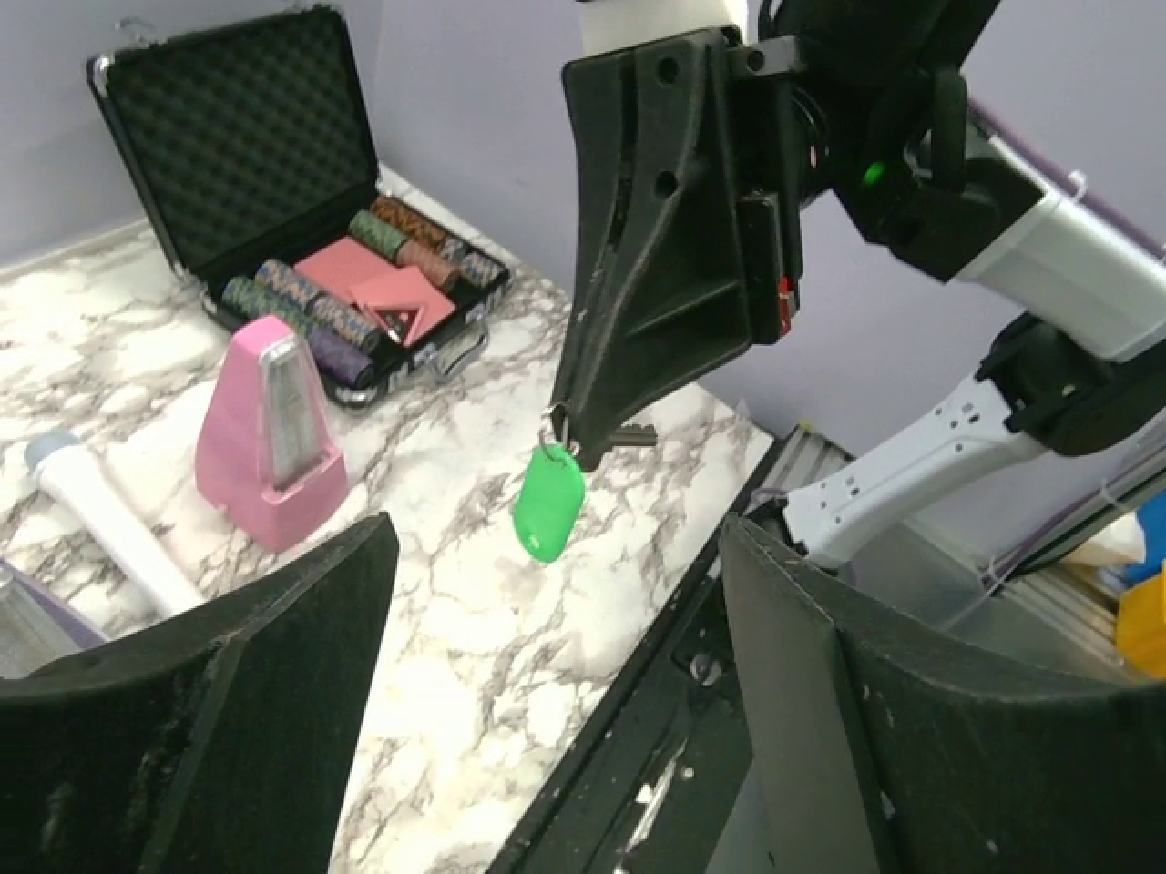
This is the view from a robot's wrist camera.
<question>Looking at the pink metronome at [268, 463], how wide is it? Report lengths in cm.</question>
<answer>11.7 cm.</answer>
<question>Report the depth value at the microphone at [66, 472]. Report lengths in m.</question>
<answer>0.559 m.</answer>
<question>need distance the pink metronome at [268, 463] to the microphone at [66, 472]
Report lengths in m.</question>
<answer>0.162 m.</answer>
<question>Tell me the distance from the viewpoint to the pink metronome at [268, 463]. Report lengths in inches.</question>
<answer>22.0 in.</answer>
